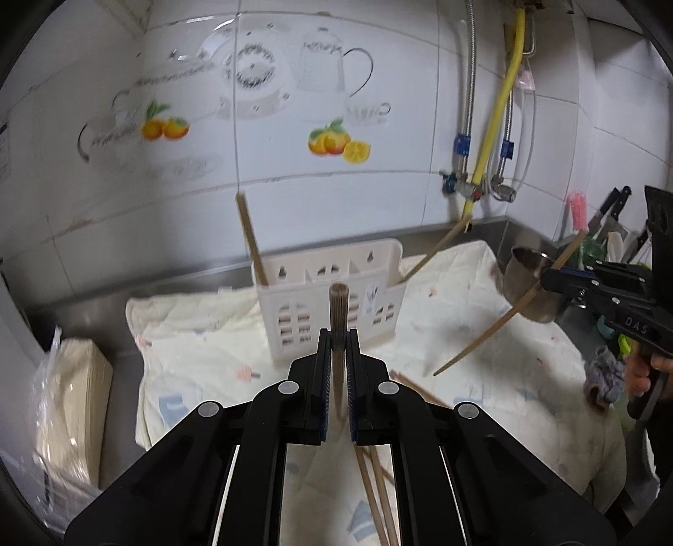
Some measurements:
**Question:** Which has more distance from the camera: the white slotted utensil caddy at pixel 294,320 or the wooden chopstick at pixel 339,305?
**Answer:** white slotted utensil caddy

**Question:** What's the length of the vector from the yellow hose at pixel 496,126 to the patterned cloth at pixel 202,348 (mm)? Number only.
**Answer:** 637

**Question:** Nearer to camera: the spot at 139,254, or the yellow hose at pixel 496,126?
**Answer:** spot at 139,254

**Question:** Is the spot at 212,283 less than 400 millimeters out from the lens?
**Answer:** Yes.

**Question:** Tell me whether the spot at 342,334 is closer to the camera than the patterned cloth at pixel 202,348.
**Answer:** Yes.

